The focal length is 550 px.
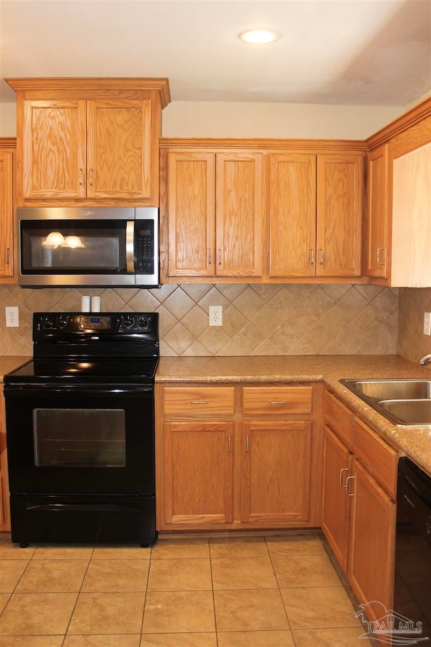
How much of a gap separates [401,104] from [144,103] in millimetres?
1538

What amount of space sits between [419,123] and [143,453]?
200cm

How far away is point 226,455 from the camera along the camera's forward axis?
2824mm

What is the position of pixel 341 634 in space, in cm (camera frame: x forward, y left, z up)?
(212, -49, -121)

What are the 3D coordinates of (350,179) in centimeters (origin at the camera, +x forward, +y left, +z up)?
(304, -75, 80)

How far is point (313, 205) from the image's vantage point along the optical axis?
3.03 metres

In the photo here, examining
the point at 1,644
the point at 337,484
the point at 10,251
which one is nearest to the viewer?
the point at 1,644

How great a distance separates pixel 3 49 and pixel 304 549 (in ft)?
9.17

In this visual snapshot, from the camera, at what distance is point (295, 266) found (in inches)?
120

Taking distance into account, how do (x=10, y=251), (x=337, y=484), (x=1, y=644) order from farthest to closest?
1. (x=10, y=251)
2. (x=337, y=484)
3. (x=1, y=644)

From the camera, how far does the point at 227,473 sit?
2.84 meters

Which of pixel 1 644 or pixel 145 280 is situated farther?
pixel 145 280

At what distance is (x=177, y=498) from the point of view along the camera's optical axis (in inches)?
111

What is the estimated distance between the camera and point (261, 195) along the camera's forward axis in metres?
3.01

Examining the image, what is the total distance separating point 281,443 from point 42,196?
1.82 metres

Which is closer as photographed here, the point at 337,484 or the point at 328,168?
the point at 337,484

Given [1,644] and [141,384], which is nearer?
[1,644]

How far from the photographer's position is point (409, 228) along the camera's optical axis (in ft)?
8.28

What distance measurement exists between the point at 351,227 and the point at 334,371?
0.82m

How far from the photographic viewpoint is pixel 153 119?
290 cm

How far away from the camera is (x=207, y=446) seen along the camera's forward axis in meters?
2.81

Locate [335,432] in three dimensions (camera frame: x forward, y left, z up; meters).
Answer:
(2.57, -0.56, -0.51)

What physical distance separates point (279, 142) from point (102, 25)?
1124 millimetres
